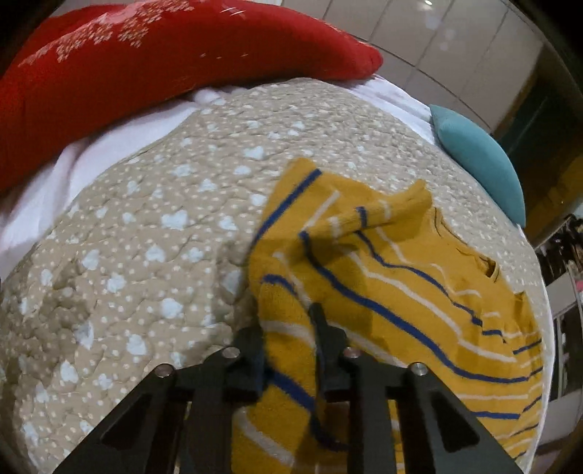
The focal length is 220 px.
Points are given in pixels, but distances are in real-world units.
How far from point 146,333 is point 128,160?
15.4cm

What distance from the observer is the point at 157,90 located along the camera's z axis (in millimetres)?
204

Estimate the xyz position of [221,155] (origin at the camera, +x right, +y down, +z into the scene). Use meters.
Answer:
(-0.060, -0.086, 0.184)

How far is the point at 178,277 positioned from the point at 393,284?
14.0 cm

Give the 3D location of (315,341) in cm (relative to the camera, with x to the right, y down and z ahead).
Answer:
(1.2, 3.8, 9.0)

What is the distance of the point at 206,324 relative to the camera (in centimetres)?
11.6

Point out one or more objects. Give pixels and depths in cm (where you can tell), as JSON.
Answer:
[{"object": "teal cushion", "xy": [481, 160]}, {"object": "small yellow shirt", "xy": [393, 277], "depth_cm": 14.7}, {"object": "beige quilt", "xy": [153, 233], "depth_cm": 13.2}]

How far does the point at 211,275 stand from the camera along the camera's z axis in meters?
0.131

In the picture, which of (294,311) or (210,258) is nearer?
(294,311)

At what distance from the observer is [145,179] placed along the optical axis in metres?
0.150

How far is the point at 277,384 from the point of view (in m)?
0.078

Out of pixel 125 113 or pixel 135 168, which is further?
pixel 125 113

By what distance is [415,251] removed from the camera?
178mm

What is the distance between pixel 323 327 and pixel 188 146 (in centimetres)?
19.1

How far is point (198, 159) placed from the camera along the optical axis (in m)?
0.175

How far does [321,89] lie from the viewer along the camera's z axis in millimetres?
342

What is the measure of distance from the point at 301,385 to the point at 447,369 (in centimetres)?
12.5

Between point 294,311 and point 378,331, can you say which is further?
point 378,331
